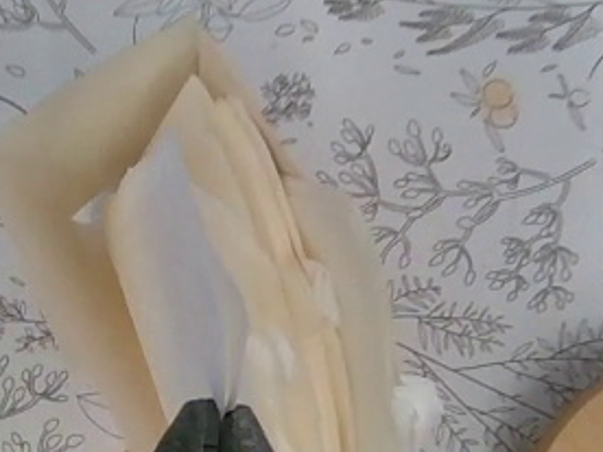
So how far away from us is the surface at 433,64 in this picture?
1: 31.6cm
2: 51.8cm
1: 31.6cm
Estimate, in the real 3D scene, the distance from the surface at 164,125 to the surface at 191,343.
1: 5.2cm
2: 8.7cm
1: 5.2cm
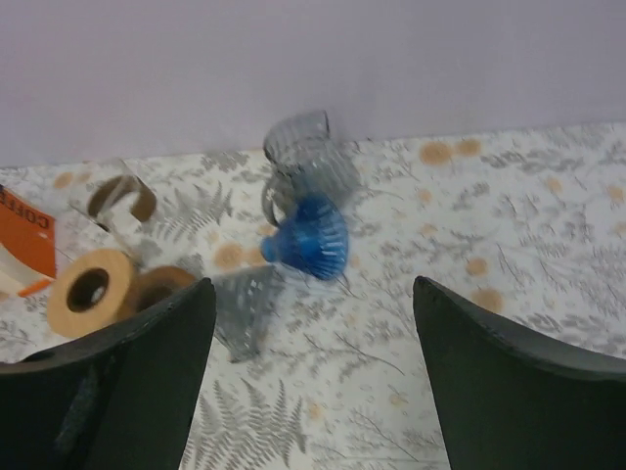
So how far away from us is the surface at 351,424 in this picture?
1: 35.2cm
2: 22.8cm
1: 35.2cm
Estimate, in the real 3D scene, the distance from the surface at 251,361 to the surface at 77,360.
1: 56.5cm
2: 35.2cm
2: 35.2cm
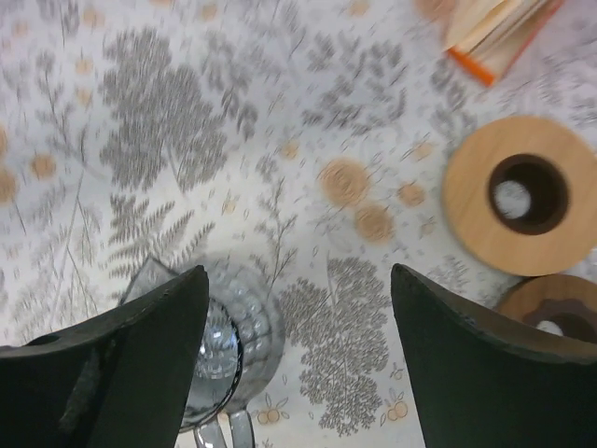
So how far away from us is the surface at 289,186 in this picture?
1: 29.6cm
2: 59.5cm
3: 14.8cm
4: 7.3cm
1: 29.6cm
Estimate, in the real 3D scene, the distance from the surface at 49,350 to the surface at 70,318.
1: 26.4cm
2: 16.4cm
1: 26.4cm
